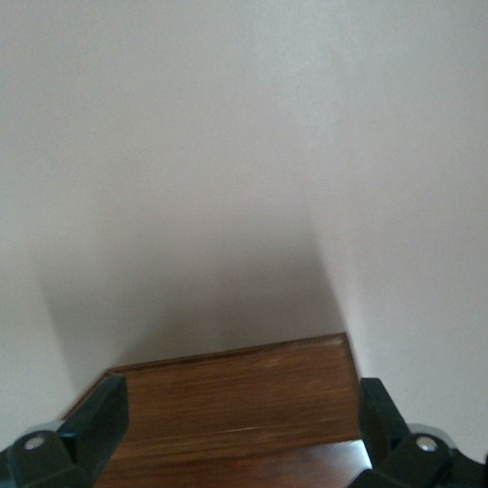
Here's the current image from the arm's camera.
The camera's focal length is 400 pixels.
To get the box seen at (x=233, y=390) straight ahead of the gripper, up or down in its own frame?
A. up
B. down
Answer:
B
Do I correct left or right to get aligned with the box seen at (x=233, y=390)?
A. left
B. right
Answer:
A
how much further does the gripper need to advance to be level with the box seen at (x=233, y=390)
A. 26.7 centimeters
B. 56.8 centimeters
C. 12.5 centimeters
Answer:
A
